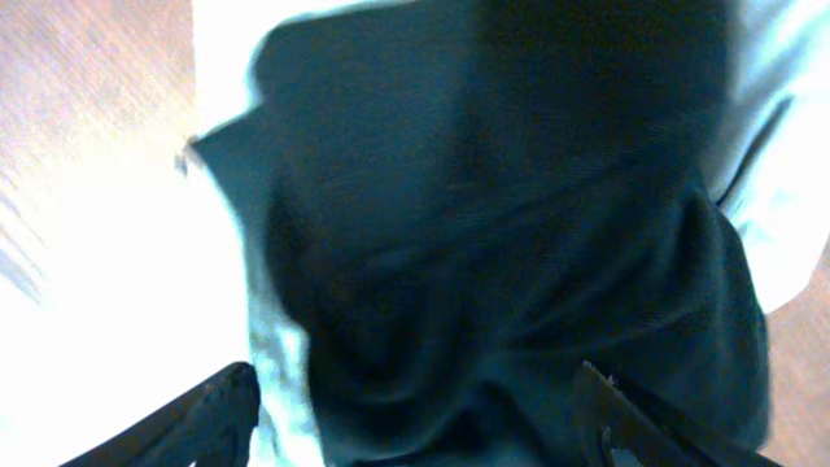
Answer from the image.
- Does the black garment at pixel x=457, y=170 sit on the left-hand side of the gripper in this picture?
A: No
B: Yes
- A: No
- Seen from my wrist camera, is the black garment above or below my line, and how far? Use inches.
- 0.7in up.
- I want to know how far the black garment is from the camera.
A: 14.2in
B: 6.9in
- B: 6.9in
